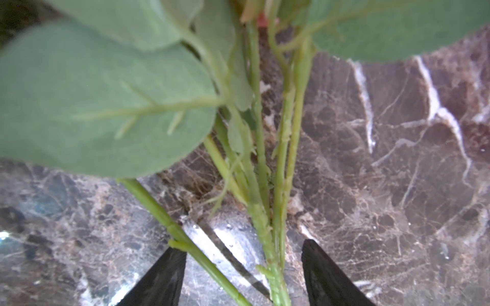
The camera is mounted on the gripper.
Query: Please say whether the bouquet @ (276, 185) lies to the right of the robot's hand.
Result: yep
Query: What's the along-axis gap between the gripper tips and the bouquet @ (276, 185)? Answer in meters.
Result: ~0.015 meters
